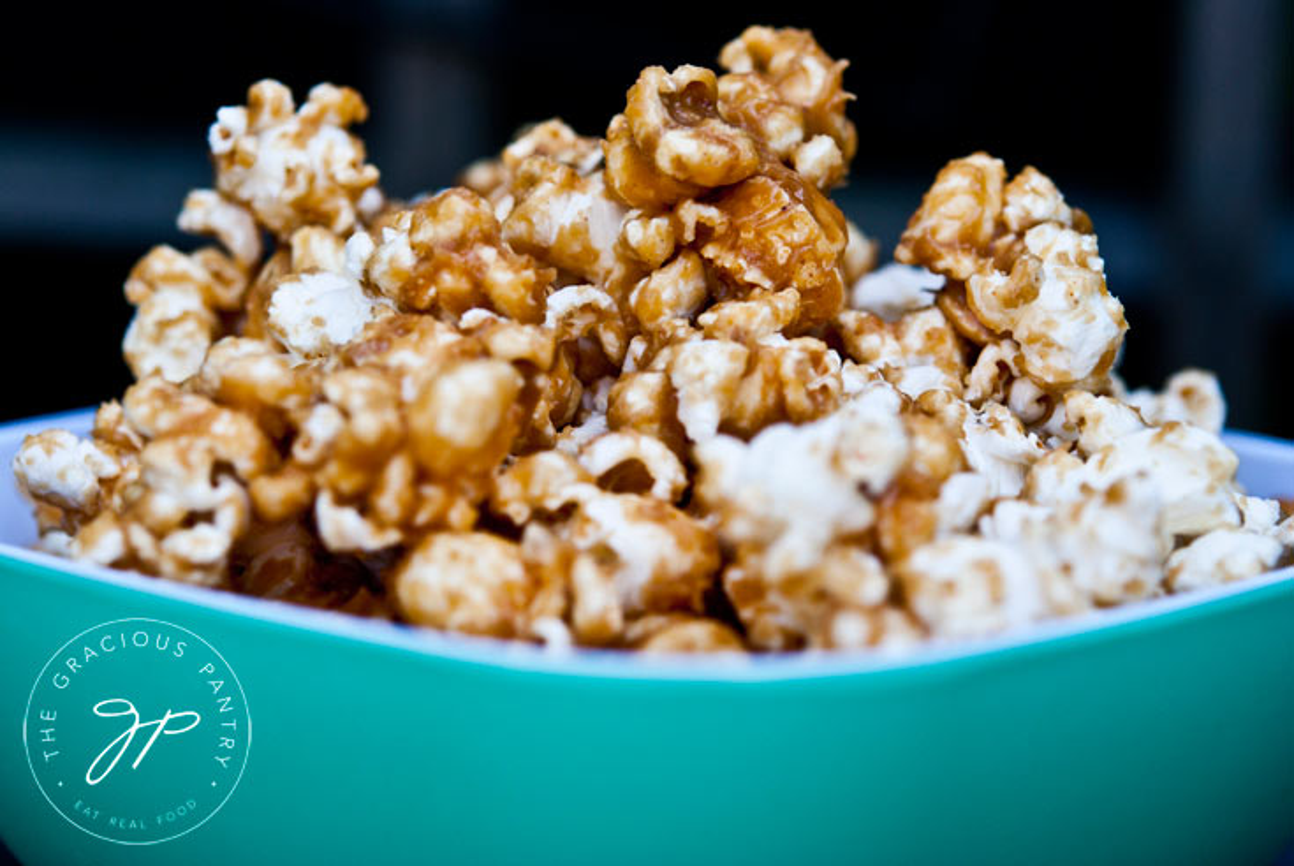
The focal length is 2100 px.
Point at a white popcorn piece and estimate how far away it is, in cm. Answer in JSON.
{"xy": [805, 479], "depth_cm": 27.6}
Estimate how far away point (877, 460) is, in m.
0.281
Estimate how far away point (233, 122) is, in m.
0.381
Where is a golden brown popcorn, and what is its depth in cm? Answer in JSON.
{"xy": [1020, 270], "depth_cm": 33.9}
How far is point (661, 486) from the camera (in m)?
0.307
